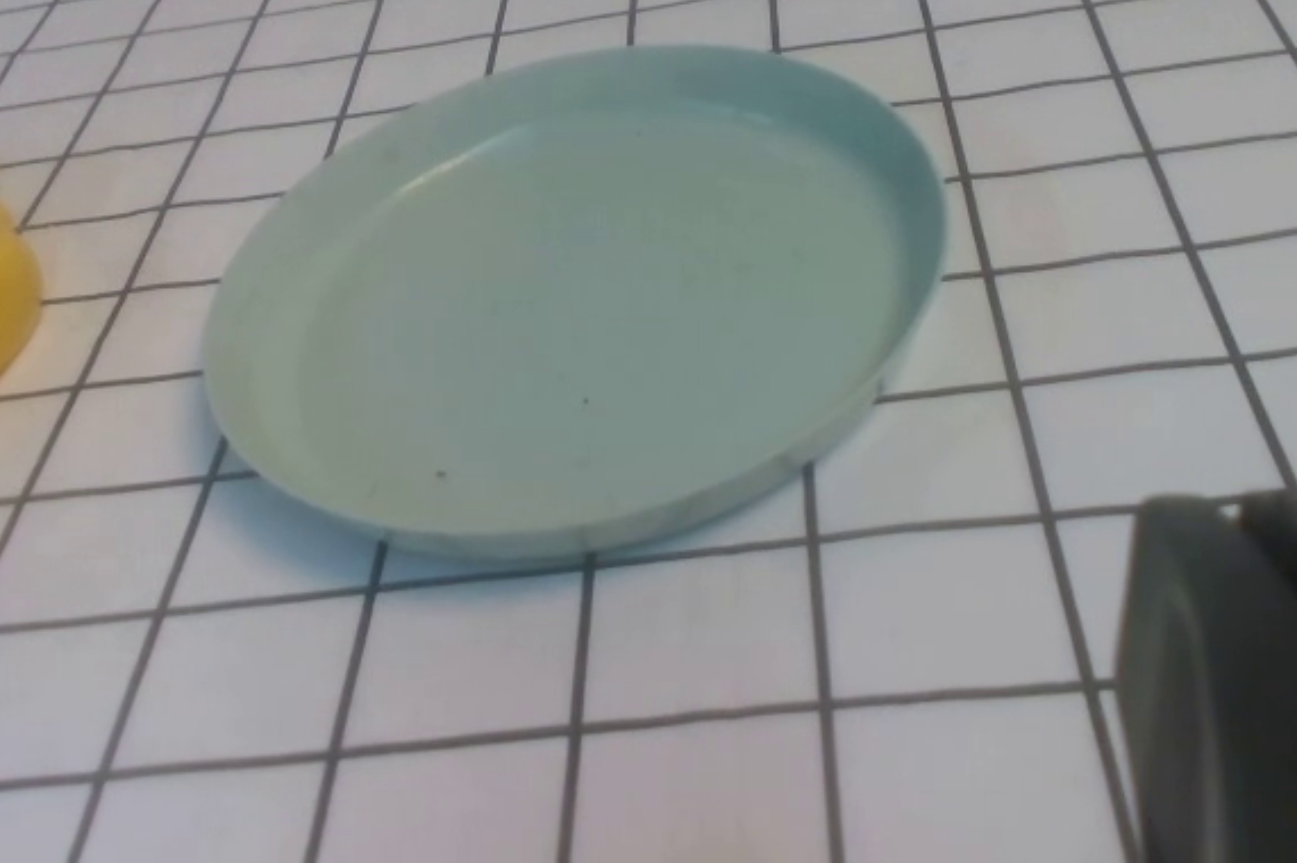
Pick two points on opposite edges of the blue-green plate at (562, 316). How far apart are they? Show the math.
Real span ≈ 19.6 cm
Opposite edges: (211, 403), (944, 208)
Span in the image = √((944 − 211)² + (403 − 208)²) = 758 px
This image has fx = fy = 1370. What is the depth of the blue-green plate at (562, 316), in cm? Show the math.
Distance from the camera = focal length × real span / span in the image = 1370 × 19.6 / 758 = 35.4 cm
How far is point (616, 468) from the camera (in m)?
0.332
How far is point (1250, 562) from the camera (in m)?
0.100
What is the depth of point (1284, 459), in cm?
30.9
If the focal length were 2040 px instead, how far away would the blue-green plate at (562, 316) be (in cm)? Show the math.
Distance from the camera = focal length × real span / span in the image = 2040 × 19.6 / 758 = 52.7 cm
